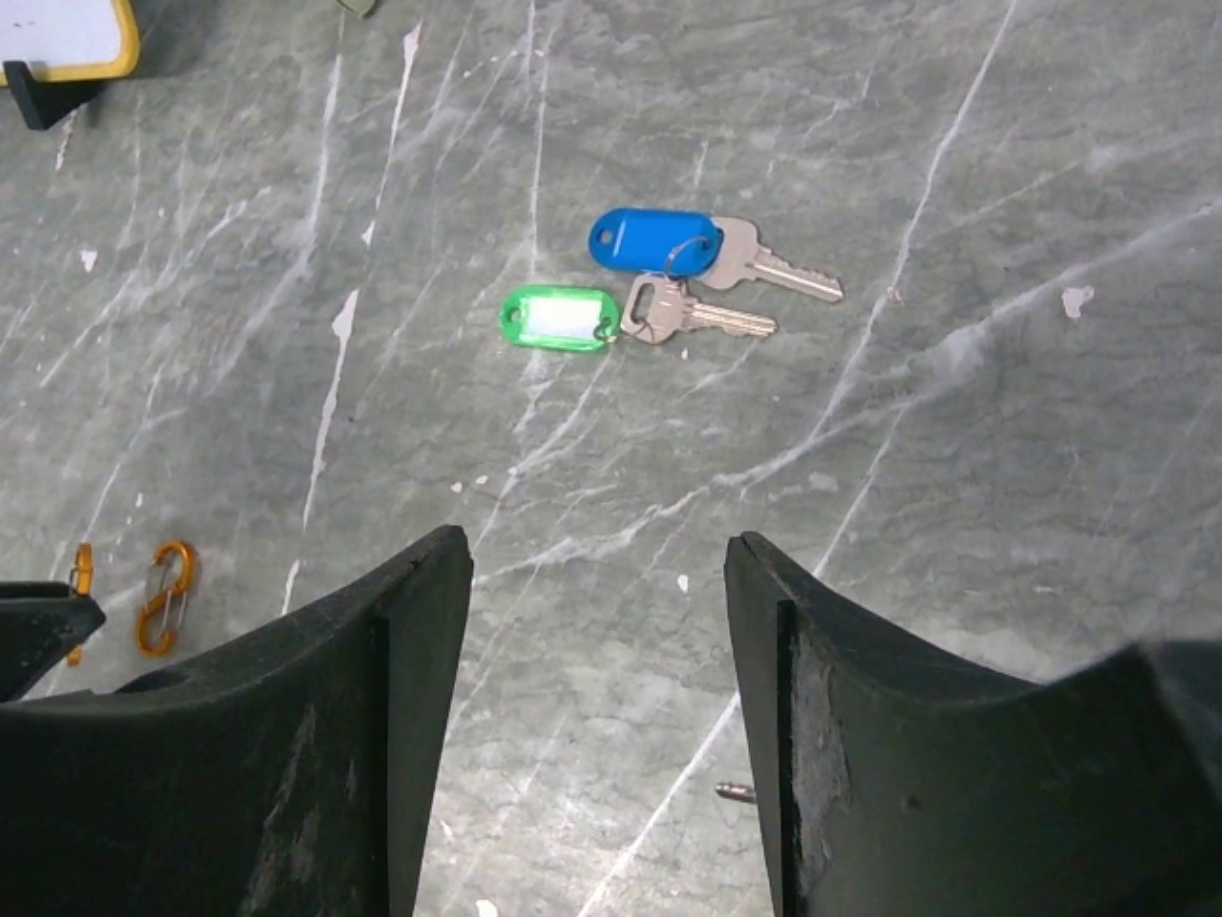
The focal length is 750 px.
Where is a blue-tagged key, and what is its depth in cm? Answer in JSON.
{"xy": [676, 243], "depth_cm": 25.2}
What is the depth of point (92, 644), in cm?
34.2
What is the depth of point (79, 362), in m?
0.372
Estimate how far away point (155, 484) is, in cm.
34.0
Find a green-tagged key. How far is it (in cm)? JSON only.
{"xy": [541, 316], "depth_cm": 27.2}
